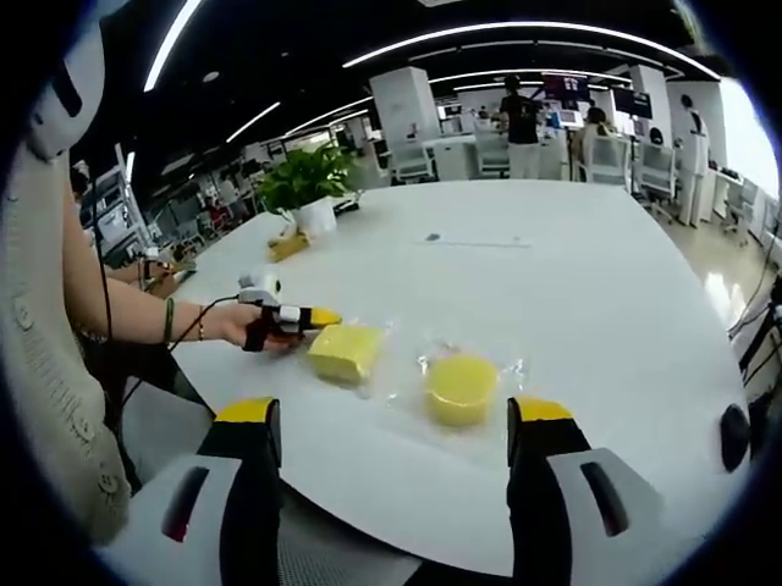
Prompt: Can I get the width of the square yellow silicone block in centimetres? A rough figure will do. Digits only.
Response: 10

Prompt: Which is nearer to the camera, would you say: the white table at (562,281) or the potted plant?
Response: white table

